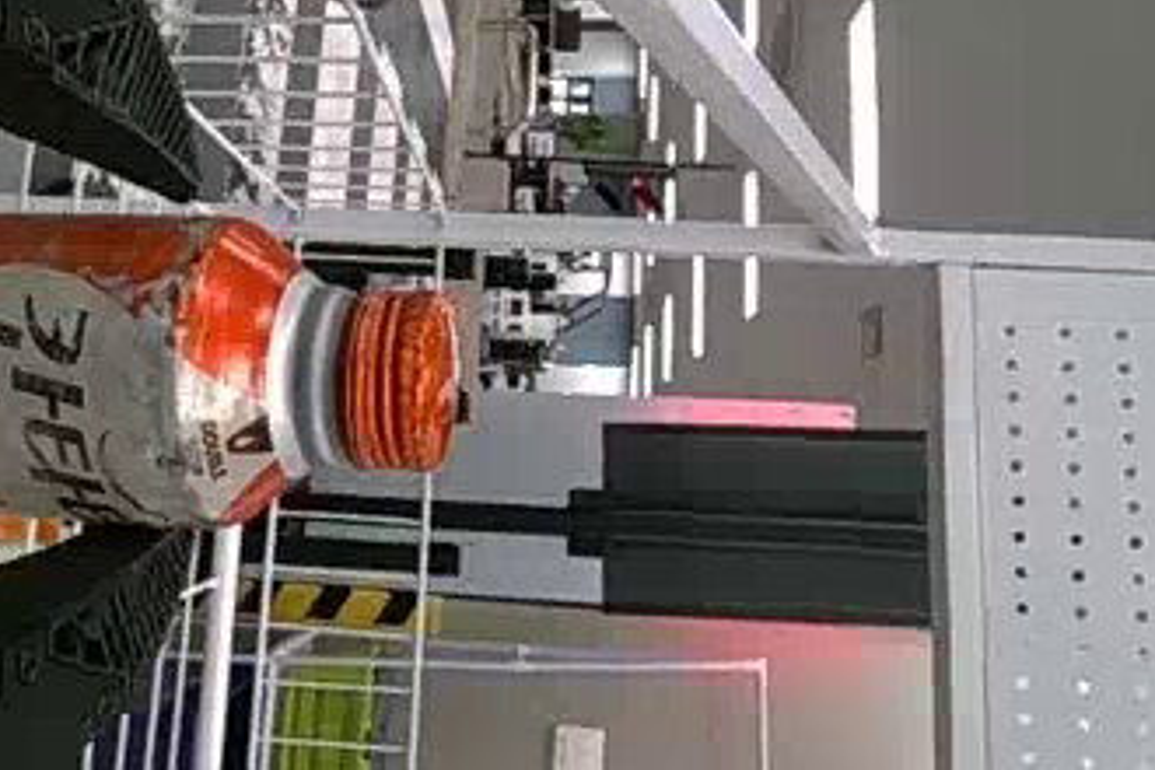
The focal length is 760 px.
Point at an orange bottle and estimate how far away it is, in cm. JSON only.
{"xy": [113, 372], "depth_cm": 13.2}
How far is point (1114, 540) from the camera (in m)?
0.340
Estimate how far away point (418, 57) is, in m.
5.091
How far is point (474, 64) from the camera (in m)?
6.576
